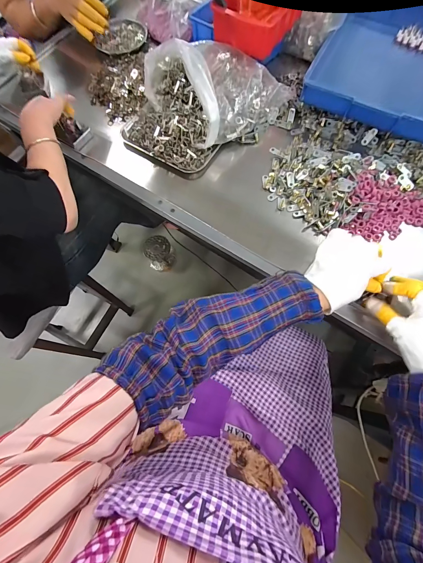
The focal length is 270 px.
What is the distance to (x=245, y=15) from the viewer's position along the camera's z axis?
52.2 cm

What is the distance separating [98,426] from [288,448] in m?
0.358

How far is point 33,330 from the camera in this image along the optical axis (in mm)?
678

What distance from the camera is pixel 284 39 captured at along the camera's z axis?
63.1 cm

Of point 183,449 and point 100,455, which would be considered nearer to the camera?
point 100,455

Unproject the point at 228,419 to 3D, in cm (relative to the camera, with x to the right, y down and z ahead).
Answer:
(3.1, 24.9, 48.4)

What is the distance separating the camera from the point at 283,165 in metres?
0.519

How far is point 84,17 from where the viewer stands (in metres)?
0.634

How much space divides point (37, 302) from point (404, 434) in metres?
0.662

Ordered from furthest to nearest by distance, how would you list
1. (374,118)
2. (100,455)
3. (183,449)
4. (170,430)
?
(374,118) > (170,430) > (183,449) > (100,455)

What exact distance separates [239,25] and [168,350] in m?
0.628

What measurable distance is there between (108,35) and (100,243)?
51.8cm

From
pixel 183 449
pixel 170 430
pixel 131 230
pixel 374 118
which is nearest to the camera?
pixel 183 449

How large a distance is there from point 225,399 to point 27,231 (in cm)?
45.2

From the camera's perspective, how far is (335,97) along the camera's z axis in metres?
0.496

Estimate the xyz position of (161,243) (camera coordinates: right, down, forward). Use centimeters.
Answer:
(-22.5, -17.0, 120.8)

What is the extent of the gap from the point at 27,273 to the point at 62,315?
0.818 m

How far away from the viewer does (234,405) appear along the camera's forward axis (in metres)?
0.494

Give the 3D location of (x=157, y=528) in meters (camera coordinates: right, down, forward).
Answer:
(-0.037, 0.168, 0.182)

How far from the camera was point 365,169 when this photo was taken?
0.494m

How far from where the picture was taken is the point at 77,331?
4.054 feet

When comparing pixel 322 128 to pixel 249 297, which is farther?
pixel 322 128

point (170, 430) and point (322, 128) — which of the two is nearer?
point (170, 430)
